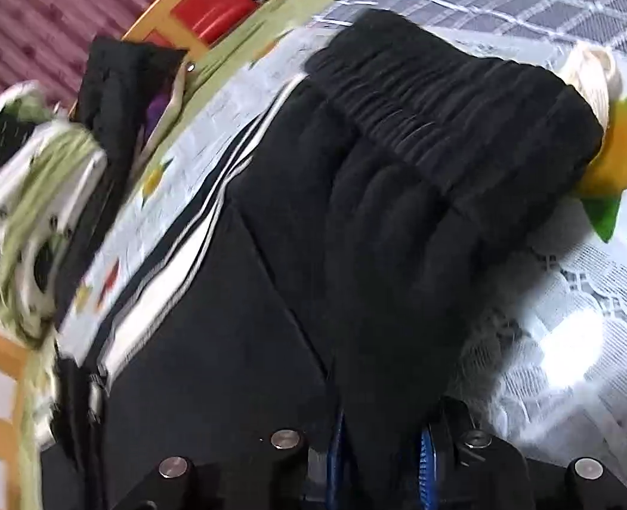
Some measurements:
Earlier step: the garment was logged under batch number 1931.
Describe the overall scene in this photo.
A gripper with dark jaws is at the bottom of a tilted view, next to a black garment with a gathered waistband and a white side stripe. The garment lies on a table with a shiny, patterned cover. More fabric items and part of a chair are in the background on the left.
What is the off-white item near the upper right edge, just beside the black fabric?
A bunched cord or drawstring
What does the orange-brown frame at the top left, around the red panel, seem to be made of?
Wood
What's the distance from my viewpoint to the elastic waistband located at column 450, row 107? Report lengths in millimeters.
95
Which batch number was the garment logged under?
1931
